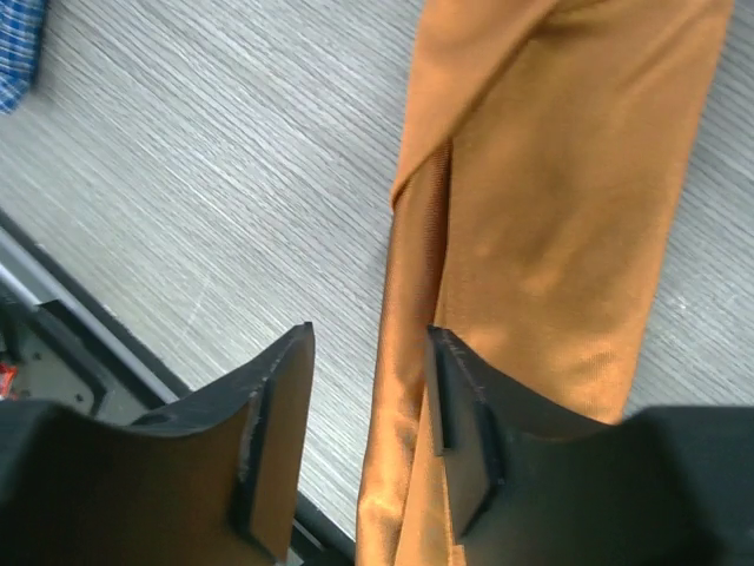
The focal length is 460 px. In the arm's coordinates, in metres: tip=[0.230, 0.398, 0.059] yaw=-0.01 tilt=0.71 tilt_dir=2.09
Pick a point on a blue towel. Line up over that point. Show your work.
Blue towel: pixel (25, 50)
Spot straight below the gripper: (402, 311)
Gap right in the picture ~ -0.191 m
Gap up in the picture ~ 0.102 m
Picture right, in the arm's axes = (cos(yaw), sin(yaw)) = (cos(-0.01), sin(-0.01)) = (1.000, -0.010)
Picture up, in the arm's axes = (-sin(yaw), cos(yaw)) = (0.010, 1.000)
Move = gap right * picture right + gap up * picture up = -0.191 * (1.000, -0.010) + 0.102 * (0.010, 1.000) = (-0.190, 0.104) m
Target = tip + move = (0.230, 0.398) + (-0.190, 0.104) = (0.040, 0.502) m
Length of the move = sqrt((-0.190)**2 + 0.104**2) = 0.217 m
Lined up before the move (within 0.02 m)? 0.217 >= 0.02, so no
